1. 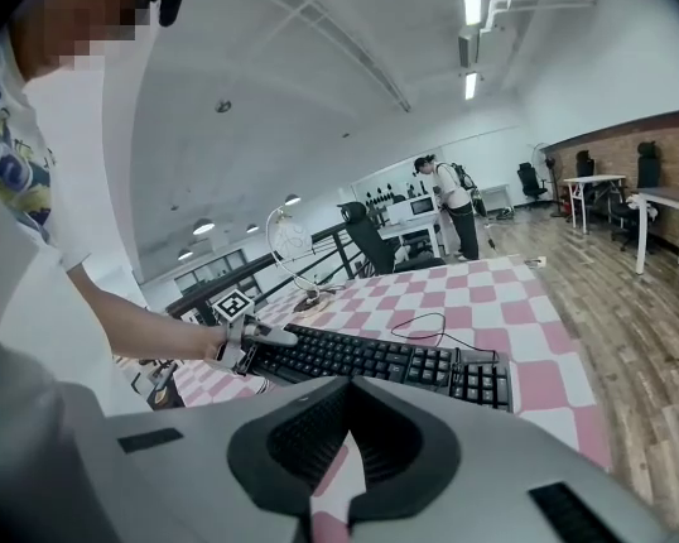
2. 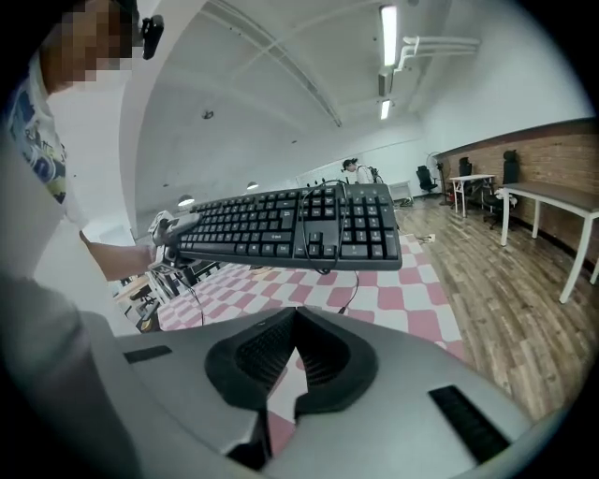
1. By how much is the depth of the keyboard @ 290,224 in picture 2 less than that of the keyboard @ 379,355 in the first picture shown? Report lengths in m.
0.079 m
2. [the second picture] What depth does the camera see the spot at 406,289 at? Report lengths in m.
0.314 m
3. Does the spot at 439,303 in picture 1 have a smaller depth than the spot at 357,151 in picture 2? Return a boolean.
True
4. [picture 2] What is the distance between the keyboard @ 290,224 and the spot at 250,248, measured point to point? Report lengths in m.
0.072 m
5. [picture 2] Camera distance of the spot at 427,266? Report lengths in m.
0.354 m
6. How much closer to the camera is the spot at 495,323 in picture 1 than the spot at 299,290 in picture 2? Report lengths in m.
0.179 m
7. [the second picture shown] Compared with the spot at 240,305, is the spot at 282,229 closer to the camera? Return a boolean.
True
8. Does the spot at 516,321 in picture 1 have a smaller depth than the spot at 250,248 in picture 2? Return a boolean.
False
